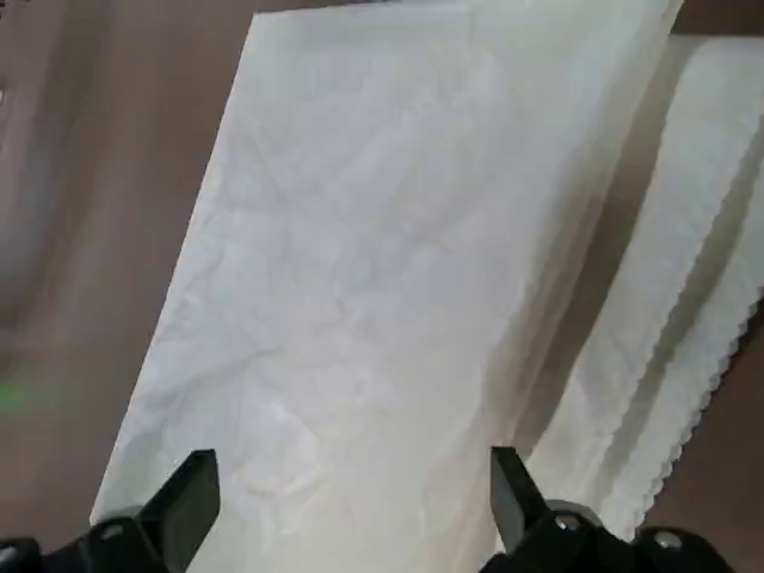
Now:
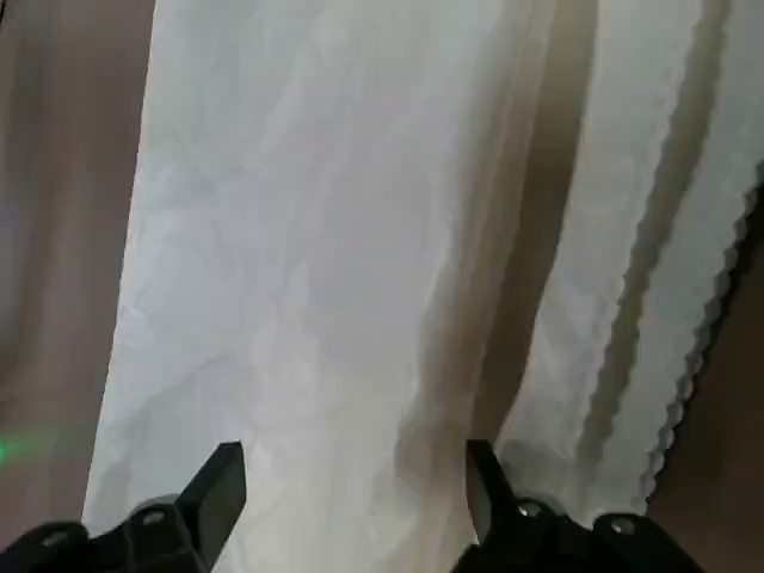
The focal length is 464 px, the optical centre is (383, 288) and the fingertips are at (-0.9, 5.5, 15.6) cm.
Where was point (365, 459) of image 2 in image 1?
[411, 458]
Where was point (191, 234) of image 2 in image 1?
[259, 235]
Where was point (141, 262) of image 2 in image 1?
[202, 251]
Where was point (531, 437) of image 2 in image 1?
[558, 457]
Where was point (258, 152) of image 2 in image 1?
[339, 179]
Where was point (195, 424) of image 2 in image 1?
[238, 405]
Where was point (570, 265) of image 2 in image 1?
[610, 328]
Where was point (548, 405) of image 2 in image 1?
[576, 435]
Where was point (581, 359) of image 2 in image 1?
[609, 405]
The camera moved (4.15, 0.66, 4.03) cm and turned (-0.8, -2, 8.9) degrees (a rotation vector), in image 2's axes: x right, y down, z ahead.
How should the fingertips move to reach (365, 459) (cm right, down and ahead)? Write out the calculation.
Same point in image 1: (411, 458)
Lens distortion: small
Corrected for the turn = (411, 458) rotated by (0.8, 2, -8.9) degrees = (453, 444)
Shift in x = 453 - 365 = 88 px
Pixels from centre = 453 - 383 = 70 px
Depth = (focal length × move right - pixels from centre × move ahead) / shift = (464 × 4.15 - 70 × 4.03) / 88 = (1925.6 - 282.1) / 88 = 1643.5 / 88 = 18.7 cm
Right of the camera = (x - centre x) × depth / focal length = (365 - 383) × 18.7 / 464 = -0.7 cm
Down from the camera = (y - centre y) × depth / focal length = (459 - 288) × 18.7 / 464 = 6.9 cm
From the fingertips = (right, down, depth) - fingertips = (-0.7, 6.9, 18.7) - (-0.9, 5.5, 15.6) = (0.2, 1.4, 3.1) cm
Is that point where the fingertips would close? no
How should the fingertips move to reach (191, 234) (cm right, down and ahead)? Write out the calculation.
Same point in image 1: (259, 235)
Lens distortion: small
Corrected for the turn = (259, 235) rotated by (0.8, 2, -8.9) degrees = (269, 247)
Shift in x = 269 - 191 = 78 px
Pixels from centre = 269 - 383 = -114 px
Depth = (focal length × move right - pixels from centre × move ahead) / shift = (464 × 4.15 - (-114) × 4.03) / 78 = (1925.6 - (-459.42)) / 78 = 2385.02 / 78 = 30.6 cm
Right of the camera = (x - centre x) × depth / focal length = (191 - 383) × 30.6 / 464 = -12.7 cm
Down from the camera = (y - centre y) × depth / focal length = (234 - 288) × 30.6 / 464 = -3.6 cm
From the fingertips = (right, down, depth) - fingertips = (-12.7, -3.6, 30.6) - (-0.9, 5.5, 15.6) = (-11.8, -9.1, 15.0) cm
Is that point where the fingertips would close? no
